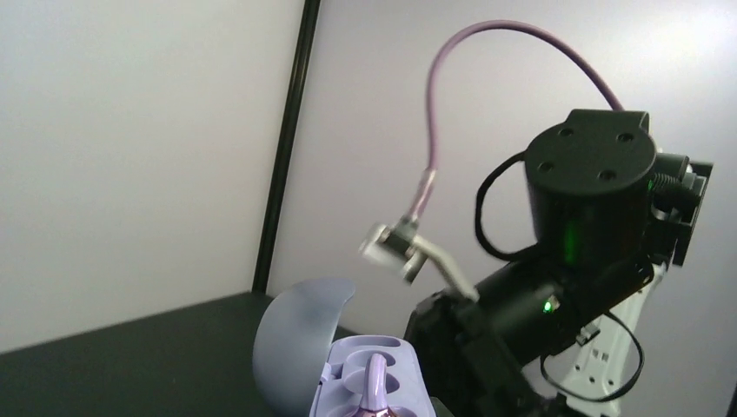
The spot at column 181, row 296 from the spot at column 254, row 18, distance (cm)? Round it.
~65 centimeters

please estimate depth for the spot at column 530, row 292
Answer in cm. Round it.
~22 centimeters

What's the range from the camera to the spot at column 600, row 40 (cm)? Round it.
~71 centimeters

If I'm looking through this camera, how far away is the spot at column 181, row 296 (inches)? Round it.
~34 inches

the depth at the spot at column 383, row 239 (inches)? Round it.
~9 inches

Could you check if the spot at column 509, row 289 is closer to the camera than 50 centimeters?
Yes

